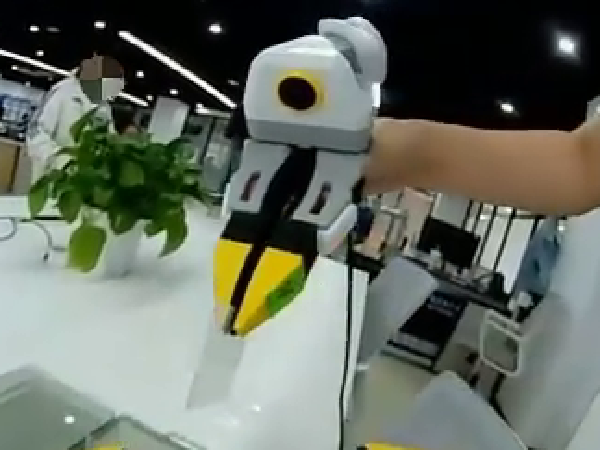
Give me the range from the camera to pixel <395, 141>. Measure in metres. -> Roughly 0.289 m
Tell me the distance between the camera and pixel <502, 400>. Measure in metres. -> Roughly 2.428 m
Depth reading at pixel <126, 404> in metres? -> Roughly 0.344 m
Give me the difference in range between pixel <225, 34> and pixel <132, 232>, the first being farther. Measure in metres. -> Roughly 3.853 m
Looking at this photo, what's the depth of pixel <56, 199> in metres? -> Roughly 0.605 m
Report the depth value at pixel <265, 371>. Measure in metres. -> Roughly 0.540 m
Pixel <225, 34> is how far from pixel <502, 400> in metres? -> Roughly 4.929 m
